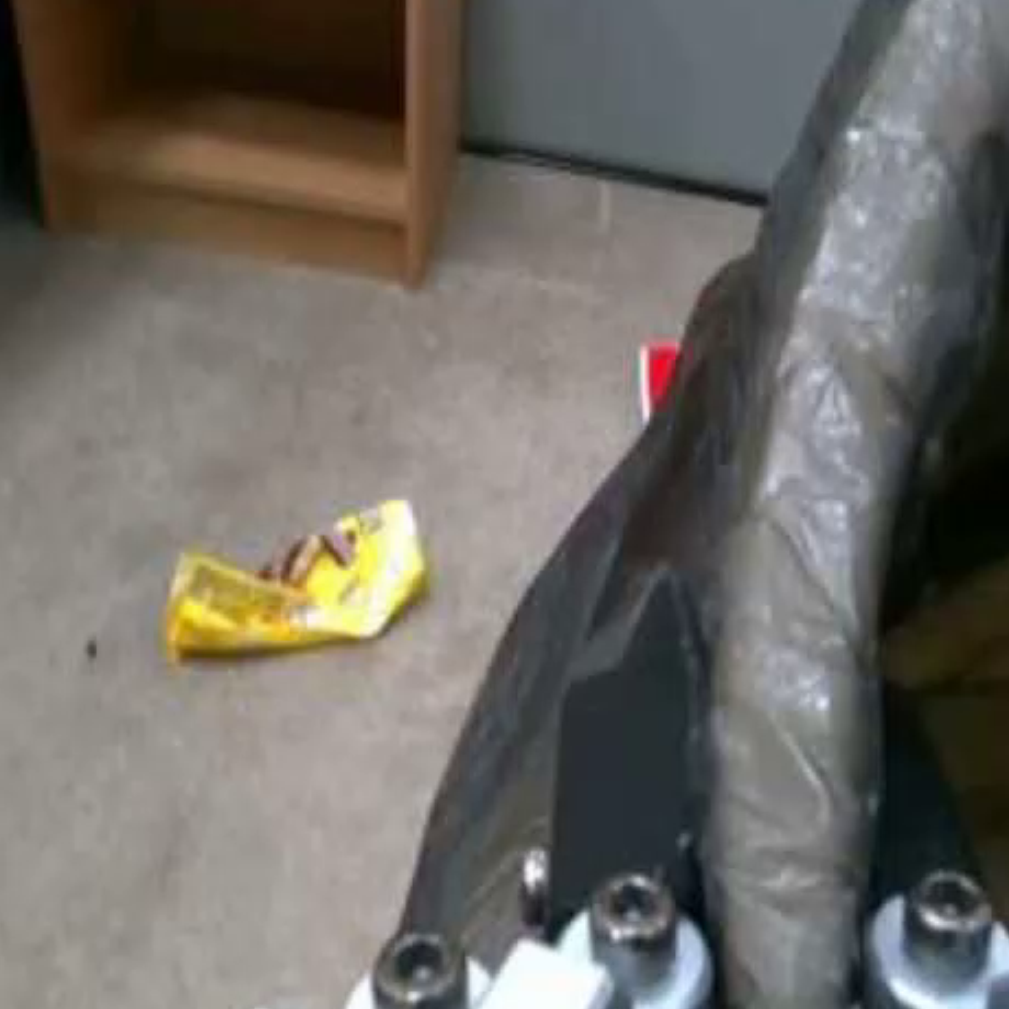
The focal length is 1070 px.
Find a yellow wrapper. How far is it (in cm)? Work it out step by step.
Pixel: (224, 606)
Edge pixels: (165, 624), (422, 559)
Apparent size = sqrt((422 - 165)**2 + (624 - 559)**2) = 265 px
True size ~ 18.2 cm
Distance = focal length * true size / apparent size = 1070 * 18.2 / 265 = 73.5 cm
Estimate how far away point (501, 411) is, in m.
0.985
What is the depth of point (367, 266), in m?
1.104
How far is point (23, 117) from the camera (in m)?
1.116
